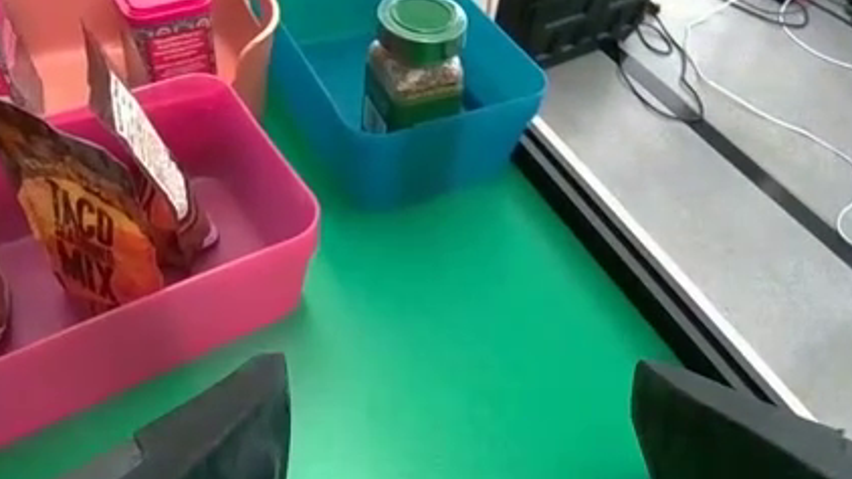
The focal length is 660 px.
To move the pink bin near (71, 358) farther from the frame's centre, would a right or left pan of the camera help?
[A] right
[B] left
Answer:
A
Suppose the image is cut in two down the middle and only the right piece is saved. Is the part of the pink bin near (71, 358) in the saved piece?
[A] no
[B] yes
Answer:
A
